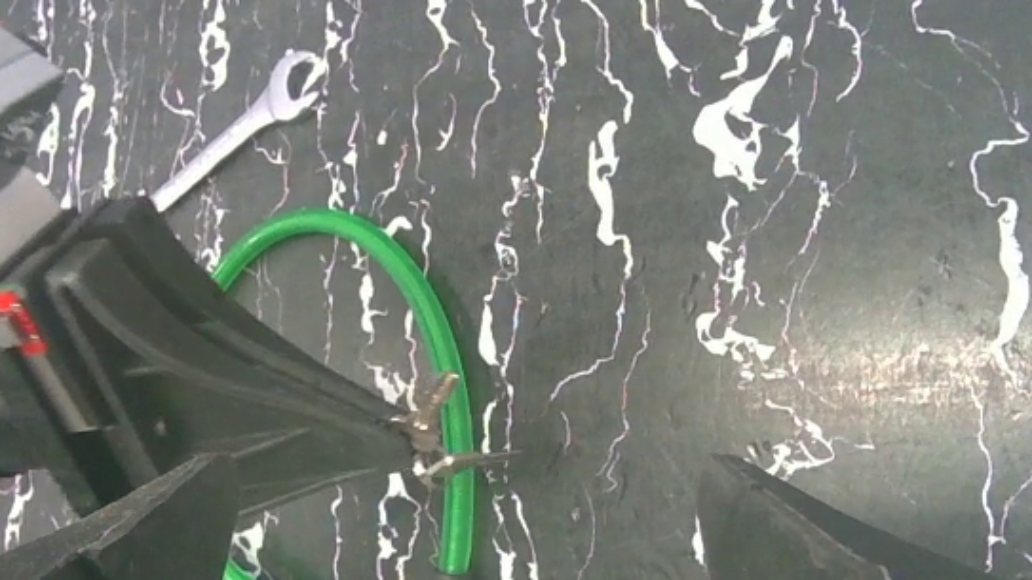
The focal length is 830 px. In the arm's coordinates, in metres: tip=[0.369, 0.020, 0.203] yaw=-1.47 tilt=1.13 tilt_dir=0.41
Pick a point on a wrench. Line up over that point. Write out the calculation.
Wrench: pixel (278, 107)
Going straight down, the gripper lands at: (723, 480)
Error right in the picture ≈ -0.225 m
Error up in the picture ≈ 0.204 m
Picture right, in the arm's axes = (cos(yaw), sin(yaw)) = (cos(-1.47), sin(-1.47)) = (0.101, -0.995)
Picture up, in the arm's axes = (-sin(yaw), cos(yaw)) = (0.995, 0.101)
Move = error right * picture right + error up * picture up = -0.225 * (0.101, -0.995) + 0.204 * (0.995, 0.101) = (0.180, 0.244) m
Goal = tip + move = (0.369, 0.020) + (0.180, 0.244) = (0.549, 0.264) m
Length of the move = sqrt(0.180^2 + 0.244^2) = 0.303 m
Lined up already (within 0.02 m)? 0.303 >= 0.02, so no
